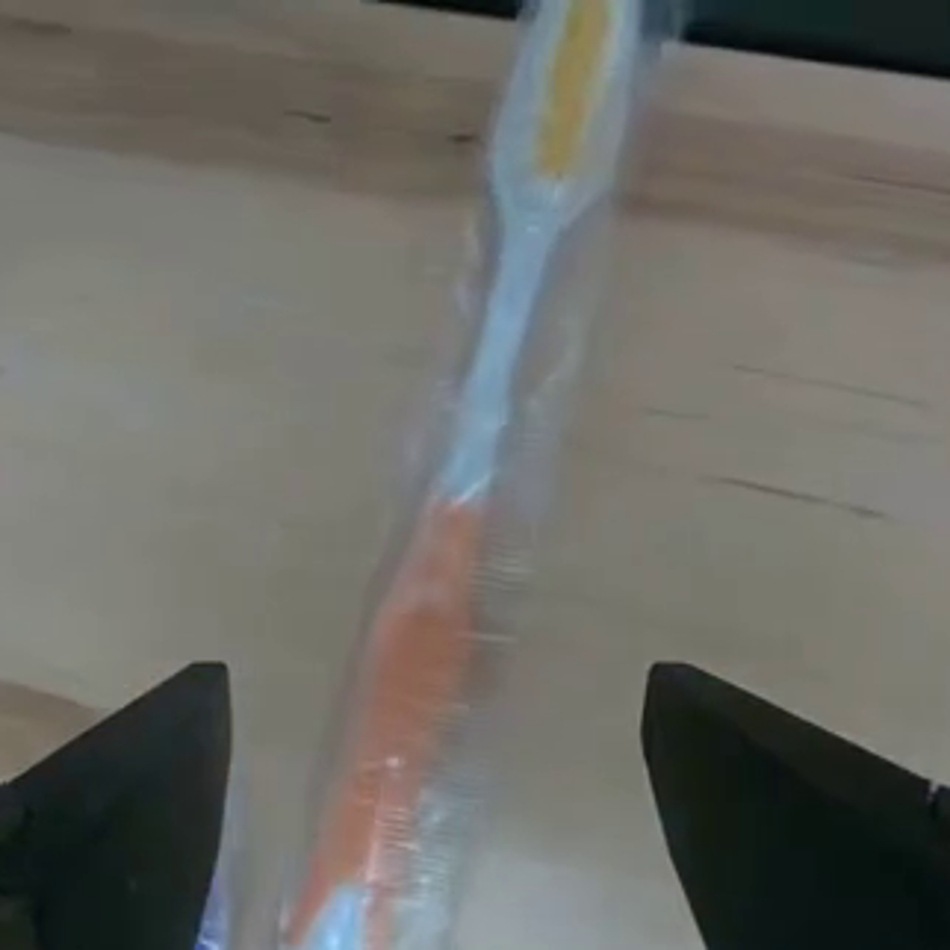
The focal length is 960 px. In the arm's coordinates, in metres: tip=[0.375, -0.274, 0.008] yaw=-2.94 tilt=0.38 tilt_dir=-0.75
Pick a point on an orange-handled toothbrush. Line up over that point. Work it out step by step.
Orange-handled toothbrush: at (420, 632)
Where the gripper would land: (467, 686)
Error right in the image ≈ -0.007 m
Error up in the image ≈ 0.007 m
Image right, in the arm's axes = (cos(yaw), sin(yaw)) = (cos(-2.94), sin(-2.94)) = (-0.980, -0.200)
Image up, in the arm's axes = (-sin(yaw), cos(yaw)) = (0.200, -0.980)
Move = error right × image right + error up × image up = -0.007 × (-0.980, -0.200) + 0.007 × (0.200, -0.980) = (0.008, -0.005) m
New position = tip + move = (0.375, -0.274) + (0.008, -0.005) = (0.383, -0.279) m
Distance to move = √(0.008² + (-0.005)²) = 0.009 m
Lined up before moving (within 0.02 m)? 0.009 < 0.02, so yes
